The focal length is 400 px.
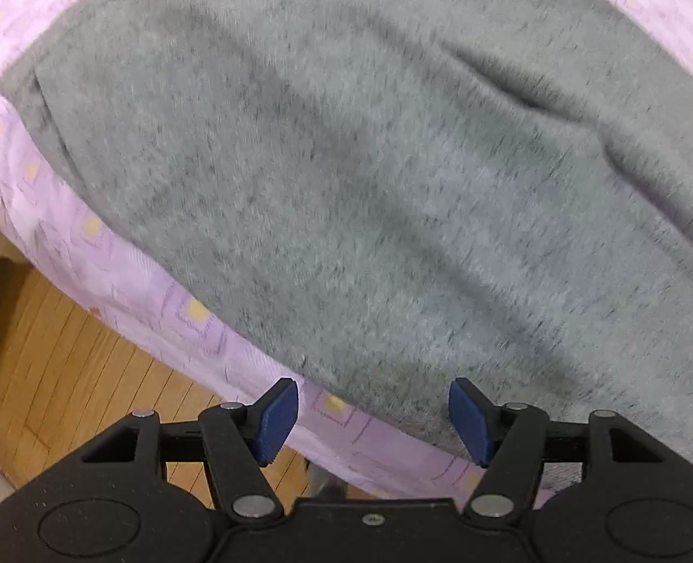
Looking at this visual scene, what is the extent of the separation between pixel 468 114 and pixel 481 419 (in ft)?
0.48

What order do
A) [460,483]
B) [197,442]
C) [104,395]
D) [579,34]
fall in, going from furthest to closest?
[104,395], [579,34], [460,483], [197,442]

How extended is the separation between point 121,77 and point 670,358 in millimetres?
355

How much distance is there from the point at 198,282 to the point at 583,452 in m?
0.17

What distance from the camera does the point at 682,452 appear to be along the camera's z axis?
0.17 m

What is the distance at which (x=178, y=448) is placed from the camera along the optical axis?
9.2cm

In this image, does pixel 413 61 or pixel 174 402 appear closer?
pixel 413 61

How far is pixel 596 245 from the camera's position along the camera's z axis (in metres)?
0.18

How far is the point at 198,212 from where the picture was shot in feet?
0.58

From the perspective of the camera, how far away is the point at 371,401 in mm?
170

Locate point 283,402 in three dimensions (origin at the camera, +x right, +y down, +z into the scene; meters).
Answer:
(-0.020, 0.037, 0.120)

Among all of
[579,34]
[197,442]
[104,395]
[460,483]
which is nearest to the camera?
[197,442]

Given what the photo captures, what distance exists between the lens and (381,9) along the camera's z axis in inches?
7.32

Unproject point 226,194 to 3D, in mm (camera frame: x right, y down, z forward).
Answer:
(-55, -40, 179)

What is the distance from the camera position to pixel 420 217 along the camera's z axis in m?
0.18

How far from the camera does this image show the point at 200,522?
55 mm

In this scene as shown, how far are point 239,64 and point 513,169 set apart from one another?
0.493ft

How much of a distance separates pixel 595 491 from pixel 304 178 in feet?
0.53

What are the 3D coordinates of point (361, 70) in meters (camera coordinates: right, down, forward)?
(0.006, -0.104, 0.182)

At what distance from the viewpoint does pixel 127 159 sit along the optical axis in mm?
179

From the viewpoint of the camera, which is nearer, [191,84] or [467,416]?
[467,416]

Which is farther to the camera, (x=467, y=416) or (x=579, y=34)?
(x=579, y=34)

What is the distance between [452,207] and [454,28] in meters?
0.12
